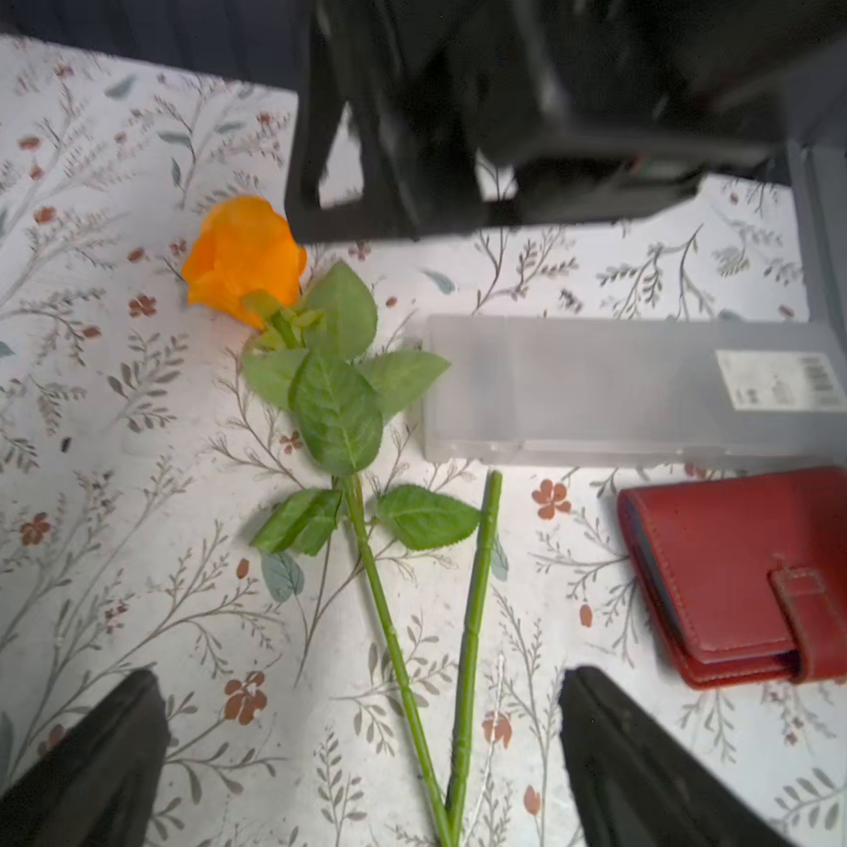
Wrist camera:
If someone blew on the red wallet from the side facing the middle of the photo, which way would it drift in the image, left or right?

Right.

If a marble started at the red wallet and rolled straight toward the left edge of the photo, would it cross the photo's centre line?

Yes.

